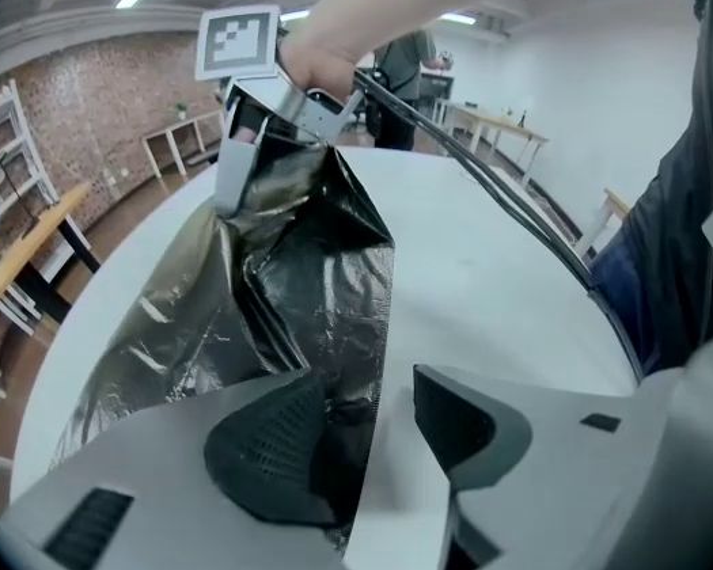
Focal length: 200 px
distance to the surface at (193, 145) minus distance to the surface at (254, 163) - 2.687 m
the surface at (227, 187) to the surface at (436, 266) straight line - 0.197 m
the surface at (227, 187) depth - 0.152 m
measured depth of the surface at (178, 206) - 0.240 m
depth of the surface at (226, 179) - 0.146 m
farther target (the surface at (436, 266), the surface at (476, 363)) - The surface at (436, 266)
